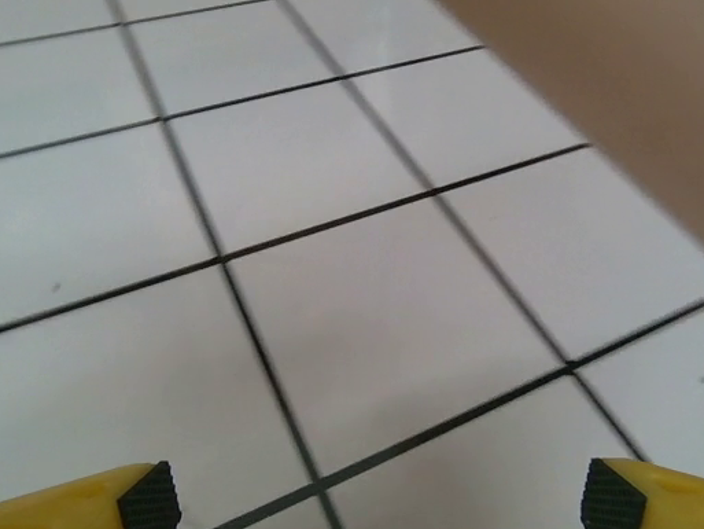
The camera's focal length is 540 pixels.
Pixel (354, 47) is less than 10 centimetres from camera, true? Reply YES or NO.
NO.
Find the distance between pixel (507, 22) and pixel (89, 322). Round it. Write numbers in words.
Thirty-four centimetres.
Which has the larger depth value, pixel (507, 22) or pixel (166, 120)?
Pixel (507, 22).
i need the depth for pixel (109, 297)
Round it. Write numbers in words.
Twenty-one centimetres.
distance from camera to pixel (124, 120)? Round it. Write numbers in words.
Twenty-eight centimetres.
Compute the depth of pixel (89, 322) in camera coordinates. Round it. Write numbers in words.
Twenty centimetres.
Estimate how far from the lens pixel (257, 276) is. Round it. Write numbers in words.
Twenty-two centimetres.
